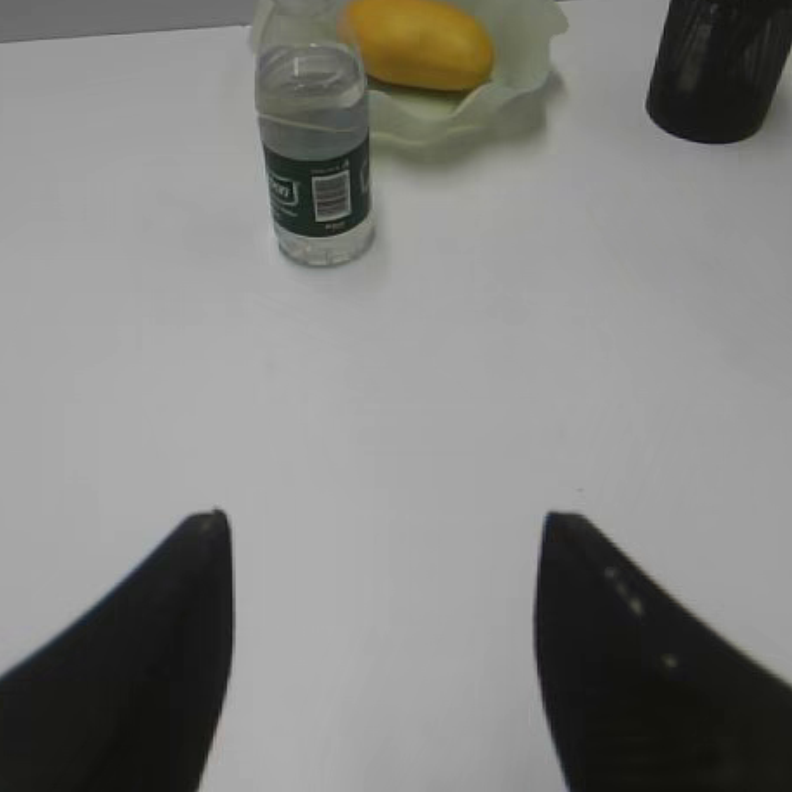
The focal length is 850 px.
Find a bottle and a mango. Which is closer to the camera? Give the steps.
Bottle: at (312, 80), depth ≈ 42.7 cm
Mango: at (420, 42), depth ≈ 58.0 cm
Depths: 42.7 < 58.0
Closer: bottle
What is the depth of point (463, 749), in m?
0.325
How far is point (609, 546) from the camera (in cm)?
10.6
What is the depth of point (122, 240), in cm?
52.3
